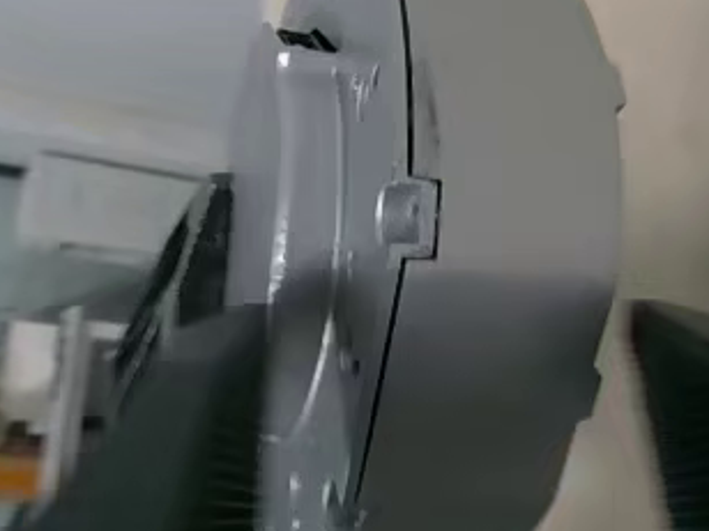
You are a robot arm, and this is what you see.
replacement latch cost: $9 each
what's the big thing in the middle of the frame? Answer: It's a smooth grey casing with a dark seam running down it and a small latch-like tab on the seam.
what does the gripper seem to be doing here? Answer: It seems to be reaching around or handling a casing, though the exact task isn't clear from this one frame.
Range to the spot at pixel (286,97) in cm? Answer: 10.4
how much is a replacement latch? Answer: $9 each
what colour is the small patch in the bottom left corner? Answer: It's orange.
